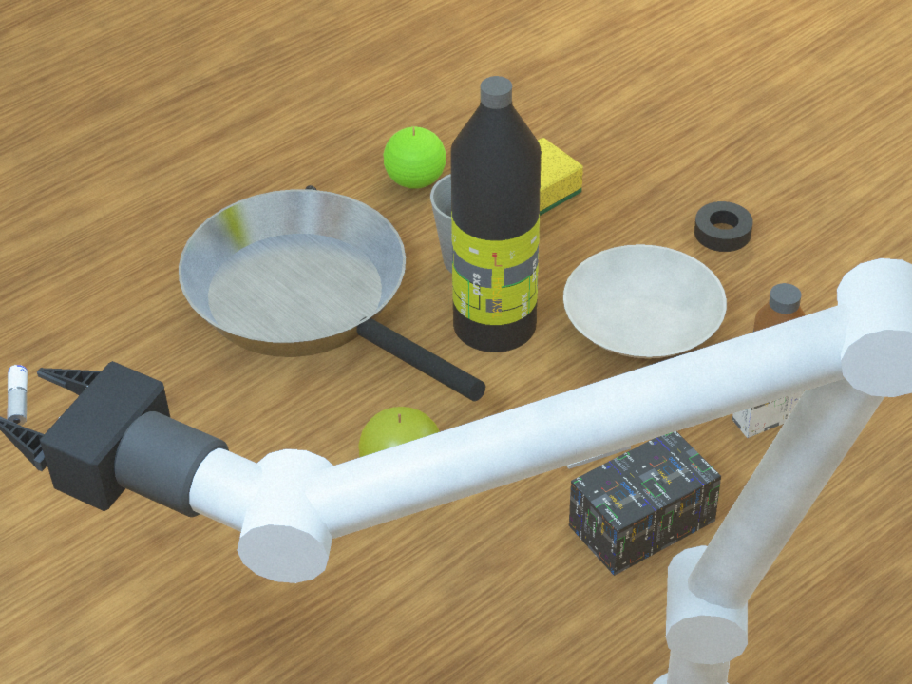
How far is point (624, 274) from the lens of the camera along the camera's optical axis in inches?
80.82

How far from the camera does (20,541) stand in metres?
1.81

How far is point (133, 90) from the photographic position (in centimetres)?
231.2

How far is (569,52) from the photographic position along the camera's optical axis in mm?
2358

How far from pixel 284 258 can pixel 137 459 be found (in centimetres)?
74.0

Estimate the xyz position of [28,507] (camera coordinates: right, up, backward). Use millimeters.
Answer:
(-411, -160, -1844)

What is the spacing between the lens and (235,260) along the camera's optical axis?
6.847 feet

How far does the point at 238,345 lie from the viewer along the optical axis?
199.5 cm

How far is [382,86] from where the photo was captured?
231.2 centimetres

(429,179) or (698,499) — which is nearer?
(698,499)

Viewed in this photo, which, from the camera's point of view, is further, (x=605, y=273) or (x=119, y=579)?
(x=605, y=273)

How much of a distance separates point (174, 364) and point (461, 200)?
1.170 feet

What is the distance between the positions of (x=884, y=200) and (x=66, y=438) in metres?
1.11

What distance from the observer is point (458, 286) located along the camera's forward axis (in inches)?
76.84

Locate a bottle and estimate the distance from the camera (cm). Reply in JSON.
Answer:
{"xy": [495, 223], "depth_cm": 186.4}

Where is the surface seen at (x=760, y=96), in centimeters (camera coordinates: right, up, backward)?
(36.4, 29.4, -229.2)

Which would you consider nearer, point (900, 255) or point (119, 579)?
point (119, 579)

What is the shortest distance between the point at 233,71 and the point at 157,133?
5.65 inches
